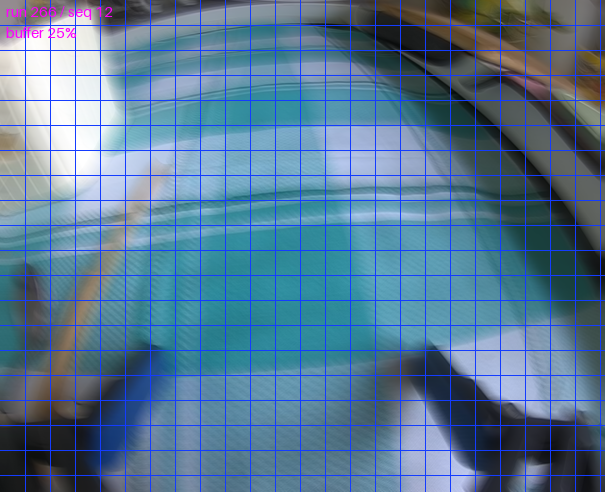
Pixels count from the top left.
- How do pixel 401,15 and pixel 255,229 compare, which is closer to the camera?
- Pixel 255,229
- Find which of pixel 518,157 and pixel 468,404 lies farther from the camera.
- Pixel 518,157
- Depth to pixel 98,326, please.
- About 11.1cm
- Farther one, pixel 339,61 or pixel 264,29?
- Pixel 264,29
